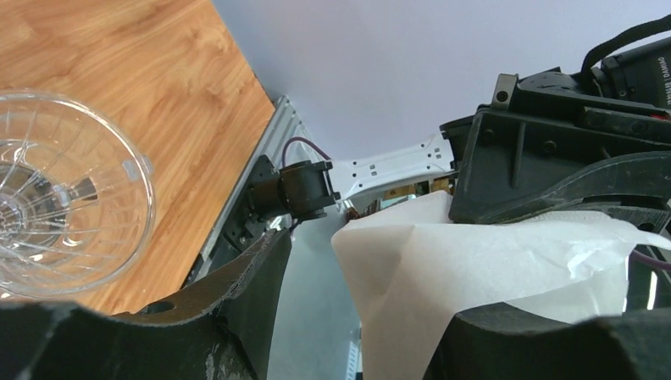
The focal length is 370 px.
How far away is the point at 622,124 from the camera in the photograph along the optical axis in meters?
0.173

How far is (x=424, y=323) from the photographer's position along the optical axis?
0.260ft

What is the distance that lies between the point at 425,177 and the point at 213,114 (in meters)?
0.348

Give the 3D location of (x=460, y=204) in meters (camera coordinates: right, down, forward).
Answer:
(0.050, 0.006, 0.147)

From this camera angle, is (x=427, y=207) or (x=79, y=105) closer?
(x=427, y=207)

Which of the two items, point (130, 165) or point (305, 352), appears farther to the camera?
point (305, 352)

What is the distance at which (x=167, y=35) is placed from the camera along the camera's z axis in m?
0.528

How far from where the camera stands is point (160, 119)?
0.479 m

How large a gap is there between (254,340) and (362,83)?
754mm

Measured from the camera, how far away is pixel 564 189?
0.508 feet

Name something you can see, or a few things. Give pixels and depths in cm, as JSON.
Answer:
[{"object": "filter", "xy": [445, 256], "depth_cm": 9.9}, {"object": "dripper", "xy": [47, 205], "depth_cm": 22.7}]

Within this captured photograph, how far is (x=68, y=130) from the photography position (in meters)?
0.206

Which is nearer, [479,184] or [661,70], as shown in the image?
[479,184]

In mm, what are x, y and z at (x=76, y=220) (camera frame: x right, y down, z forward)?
(-161, 19, 225)

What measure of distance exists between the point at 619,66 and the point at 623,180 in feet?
0.355

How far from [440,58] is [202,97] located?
463mm

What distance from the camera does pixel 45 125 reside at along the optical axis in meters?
0.198

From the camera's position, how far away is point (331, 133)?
2.906 ft
